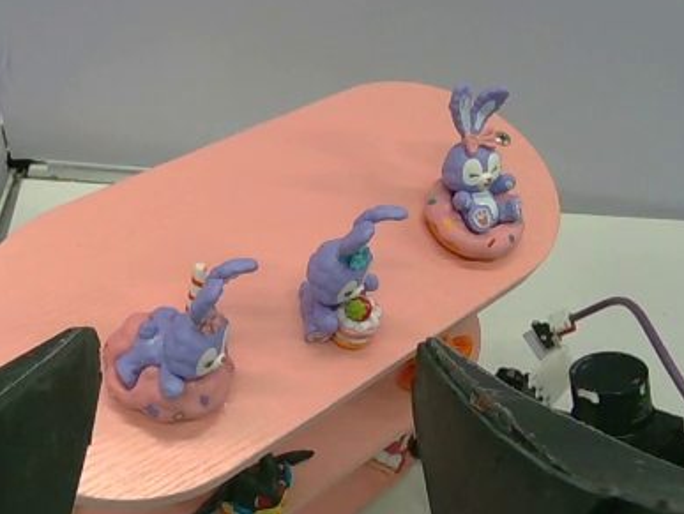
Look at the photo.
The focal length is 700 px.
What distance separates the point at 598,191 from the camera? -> 1.001 meters
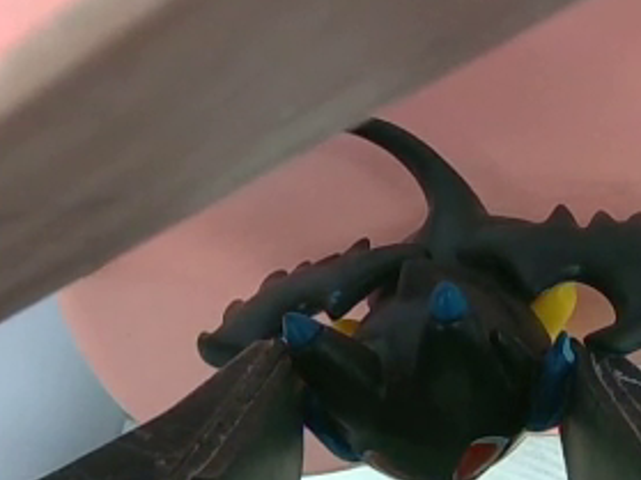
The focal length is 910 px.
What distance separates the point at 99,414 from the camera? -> 0.563 meters
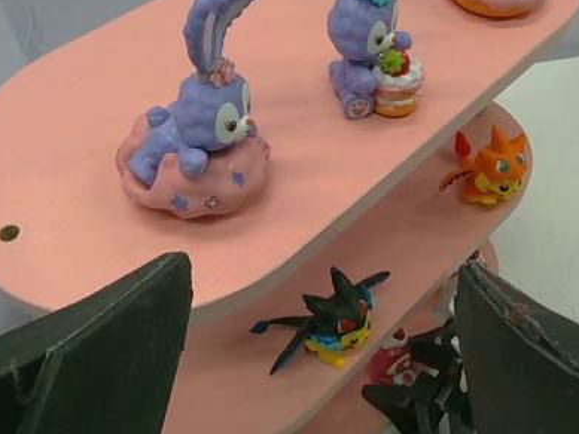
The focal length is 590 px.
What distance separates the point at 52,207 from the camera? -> 0.253 meters
